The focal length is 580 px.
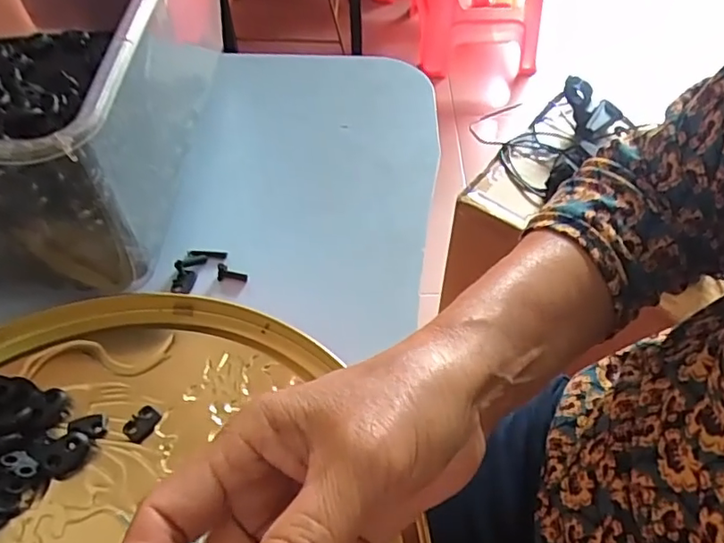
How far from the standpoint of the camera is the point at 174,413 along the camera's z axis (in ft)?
1.019

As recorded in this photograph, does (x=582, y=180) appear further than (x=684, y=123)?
Yes

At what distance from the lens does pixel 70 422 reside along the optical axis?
12.11 inches

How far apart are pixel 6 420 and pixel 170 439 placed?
78 mm

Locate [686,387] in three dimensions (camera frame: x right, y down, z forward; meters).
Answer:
(0.166, 0.059, 0.284)

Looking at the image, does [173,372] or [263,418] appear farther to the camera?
[173,372]

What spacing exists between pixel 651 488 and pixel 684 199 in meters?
0.150

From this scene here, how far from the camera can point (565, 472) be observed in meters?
0.351

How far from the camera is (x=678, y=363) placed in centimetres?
30.8

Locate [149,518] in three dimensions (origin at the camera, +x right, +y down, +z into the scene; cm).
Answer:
(-6.7, 7.8, 18.8)

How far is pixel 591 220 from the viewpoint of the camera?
0.298 m

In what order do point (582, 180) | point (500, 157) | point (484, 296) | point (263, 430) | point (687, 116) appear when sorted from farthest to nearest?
point (500, 157), point (582, 180), point (687, 116), point (484, 296), point (263, 430)

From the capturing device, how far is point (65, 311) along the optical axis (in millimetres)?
343

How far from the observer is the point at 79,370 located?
1.075 feet

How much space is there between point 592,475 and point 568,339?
10.2cm

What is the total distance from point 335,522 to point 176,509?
0.184 ft

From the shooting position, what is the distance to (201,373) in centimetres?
32.5

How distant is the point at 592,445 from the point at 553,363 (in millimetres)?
107

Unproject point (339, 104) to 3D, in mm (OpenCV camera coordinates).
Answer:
(-17, -135, 467)

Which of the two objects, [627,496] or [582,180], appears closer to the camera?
[627,496]

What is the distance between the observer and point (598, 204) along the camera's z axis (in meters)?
0.306

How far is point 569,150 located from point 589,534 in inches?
22.92

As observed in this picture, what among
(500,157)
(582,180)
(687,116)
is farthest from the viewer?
(500,157)
